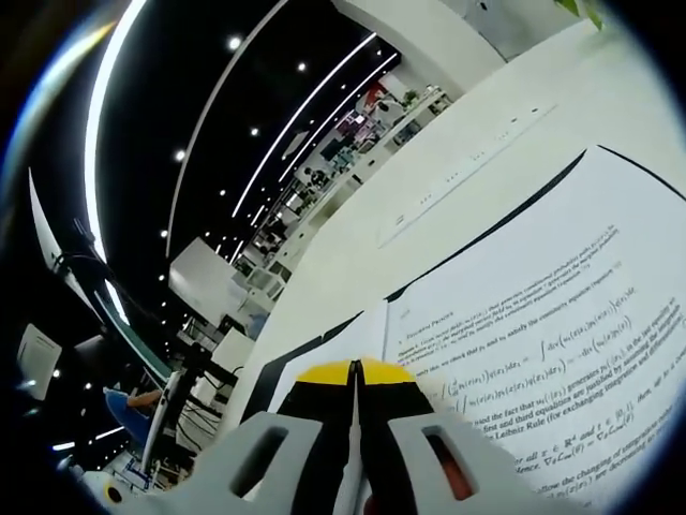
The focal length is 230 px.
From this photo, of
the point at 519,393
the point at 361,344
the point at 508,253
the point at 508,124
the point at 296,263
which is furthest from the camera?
the point at 296,263

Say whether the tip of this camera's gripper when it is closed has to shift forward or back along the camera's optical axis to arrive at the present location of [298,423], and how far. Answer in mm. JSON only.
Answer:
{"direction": "back", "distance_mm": 69}

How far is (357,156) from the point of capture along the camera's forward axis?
9.755ft

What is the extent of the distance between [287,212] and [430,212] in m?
5.56

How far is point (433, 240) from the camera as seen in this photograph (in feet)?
0.65

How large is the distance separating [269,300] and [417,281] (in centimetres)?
336.5

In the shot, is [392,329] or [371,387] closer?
[371,387]

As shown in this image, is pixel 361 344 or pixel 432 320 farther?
pixel 361 344

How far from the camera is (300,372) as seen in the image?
0.23m

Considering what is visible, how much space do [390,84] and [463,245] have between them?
721.2 cm

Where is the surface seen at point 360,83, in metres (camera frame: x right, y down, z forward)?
(0.270, -5.176, 5.034)

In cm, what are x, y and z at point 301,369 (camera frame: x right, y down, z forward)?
(-5.6, 12.1, 23.3)

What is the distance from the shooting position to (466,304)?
109 millimetres

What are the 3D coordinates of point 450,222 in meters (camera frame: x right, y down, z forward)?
(0.092, -0.037, 0.193)

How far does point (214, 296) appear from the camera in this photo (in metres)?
3.74

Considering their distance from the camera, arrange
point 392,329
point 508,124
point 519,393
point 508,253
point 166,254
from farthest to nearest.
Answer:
point 166,254 → point 508,124 → point 392,329 → point 508,253 → point 519,393

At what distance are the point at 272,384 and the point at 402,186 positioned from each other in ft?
1.31

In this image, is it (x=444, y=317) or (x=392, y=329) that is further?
(x=392, y=329)

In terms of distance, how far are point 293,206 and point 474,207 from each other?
5646mm

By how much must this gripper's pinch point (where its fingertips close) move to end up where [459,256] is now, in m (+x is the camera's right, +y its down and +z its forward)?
(0.066, -0.066, 0.011)

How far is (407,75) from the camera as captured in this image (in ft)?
15.72

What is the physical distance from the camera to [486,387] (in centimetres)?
6.9

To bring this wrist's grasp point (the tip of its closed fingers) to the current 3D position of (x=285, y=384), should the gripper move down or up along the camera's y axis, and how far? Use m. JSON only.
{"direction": "down", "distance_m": 0.086}

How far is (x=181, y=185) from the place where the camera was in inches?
98.31

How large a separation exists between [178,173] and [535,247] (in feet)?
12.19

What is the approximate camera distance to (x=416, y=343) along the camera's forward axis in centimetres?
12.0

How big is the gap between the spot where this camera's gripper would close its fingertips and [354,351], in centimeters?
4.6
